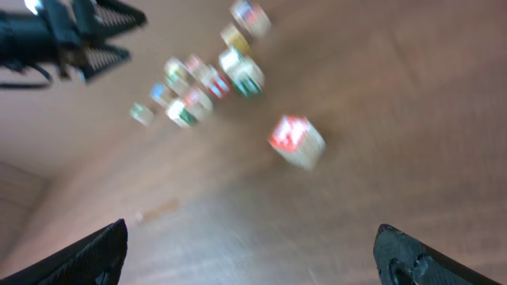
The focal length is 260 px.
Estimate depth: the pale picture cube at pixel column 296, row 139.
213 mm

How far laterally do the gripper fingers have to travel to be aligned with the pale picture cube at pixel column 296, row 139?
37 mm right

